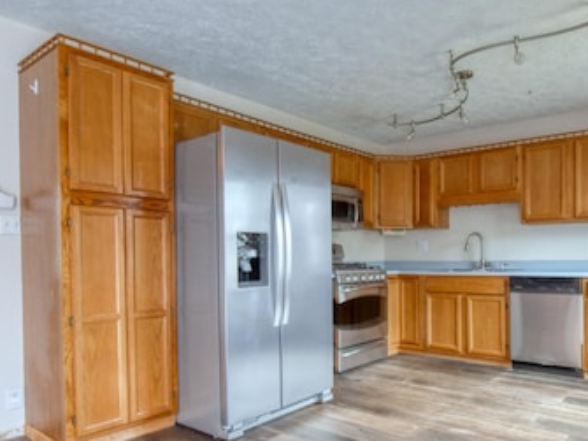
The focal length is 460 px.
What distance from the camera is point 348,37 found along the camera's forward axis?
2.96m

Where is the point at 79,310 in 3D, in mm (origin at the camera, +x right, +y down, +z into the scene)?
(-1116, 504, 2708)

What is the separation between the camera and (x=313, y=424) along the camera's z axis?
2867mm

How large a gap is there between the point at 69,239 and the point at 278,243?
3.69ft

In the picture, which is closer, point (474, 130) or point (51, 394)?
point (51, 394)

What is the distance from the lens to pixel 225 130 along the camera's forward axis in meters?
2.88

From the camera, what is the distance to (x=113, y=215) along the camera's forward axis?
9.49ft

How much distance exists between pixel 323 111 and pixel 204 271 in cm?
222

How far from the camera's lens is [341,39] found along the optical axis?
9.83ft

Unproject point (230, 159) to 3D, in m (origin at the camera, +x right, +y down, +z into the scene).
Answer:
(-0.33, -0.34, 2.88)

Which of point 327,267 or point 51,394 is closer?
point 51,394

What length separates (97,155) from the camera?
112 inches

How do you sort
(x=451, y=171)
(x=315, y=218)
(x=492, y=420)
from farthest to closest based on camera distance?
(x=451, y=171), (x=315, y=218), (x=492, y=420)

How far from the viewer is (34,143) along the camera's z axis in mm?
2948

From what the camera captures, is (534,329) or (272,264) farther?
(534,329)

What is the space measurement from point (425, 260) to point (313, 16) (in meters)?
3.32

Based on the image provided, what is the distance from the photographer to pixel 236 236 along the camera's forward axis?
9.43 ft

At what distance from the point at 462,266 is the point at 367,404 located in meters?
2.34

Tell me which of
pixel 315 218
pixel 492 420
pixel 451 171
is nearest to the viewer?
pixel 492 420

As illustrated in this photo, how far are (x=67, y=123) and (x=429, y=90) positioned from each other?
254cm

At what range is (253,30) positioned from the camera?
296 cm

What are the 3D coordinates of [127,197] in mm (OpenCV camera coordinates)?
(-928, -110, 2950)

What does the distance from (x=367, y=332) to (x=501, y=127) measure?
2497mm
